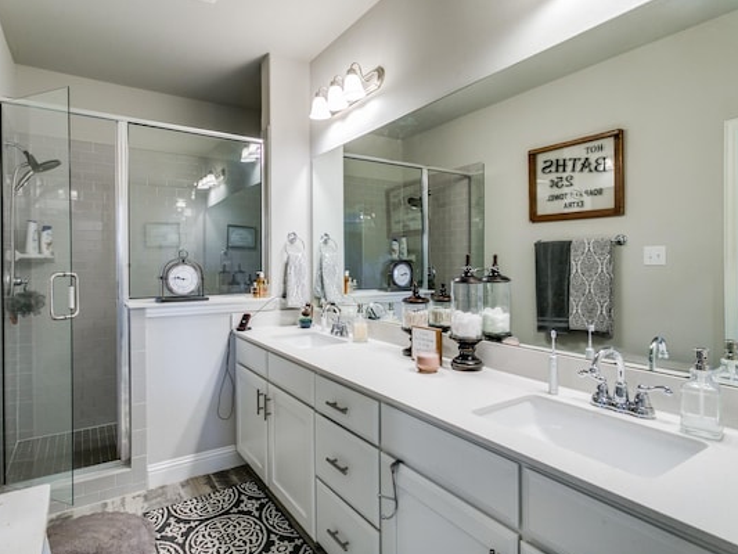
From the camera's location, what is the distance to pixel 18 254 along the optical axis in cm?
192

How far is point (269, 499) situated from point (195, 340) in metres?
0.96

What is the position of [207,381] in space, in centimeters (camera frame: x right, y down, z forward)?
(-97, 62, 238)

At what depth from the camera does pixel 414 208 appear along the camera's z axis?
2080mm

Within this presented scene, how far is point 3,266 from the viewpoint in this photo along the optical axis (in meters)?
1.92

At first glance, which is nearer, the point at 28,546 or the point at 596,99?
the point at 28,546

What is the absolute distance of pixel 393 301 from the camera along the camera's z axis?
223 centimetres

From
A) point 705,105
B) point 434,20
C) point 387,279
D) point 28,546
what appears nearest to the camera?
point 28,546

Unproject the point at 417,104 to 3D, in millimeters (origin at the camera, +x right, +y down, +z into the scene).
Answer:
(223, -818, 1936)

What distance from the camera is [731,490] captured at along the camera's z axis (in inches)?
31.4

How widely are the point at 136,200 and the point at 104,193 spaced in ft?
2.12

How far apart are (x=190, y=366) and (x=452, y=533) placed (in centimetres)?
179

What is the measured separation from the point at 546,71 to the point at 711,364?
1.04 meters

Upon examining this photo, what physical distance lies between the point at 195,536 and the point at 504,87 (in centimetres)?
232

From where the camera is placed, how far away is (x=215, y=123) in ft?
11.3

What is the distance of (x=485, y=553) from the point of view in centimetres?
98

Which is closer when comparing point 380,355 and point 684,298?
point 684,298

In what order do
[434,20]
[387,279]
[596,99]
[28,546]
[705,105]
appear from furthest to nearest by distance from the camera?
[387,279], [434,20], [596,99], [705,105], [28,546]

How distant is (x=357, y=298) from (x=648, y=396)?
155cm

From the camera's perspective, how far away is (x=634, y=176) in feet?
4.17

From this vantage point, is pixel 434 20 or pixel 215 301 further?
pixel 215 301

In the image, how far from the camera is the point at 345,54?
2426 millimetres

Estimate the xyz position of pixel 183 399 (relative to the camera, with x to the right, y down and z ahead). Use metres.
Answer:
(-1.09, 0.71, 2.31)
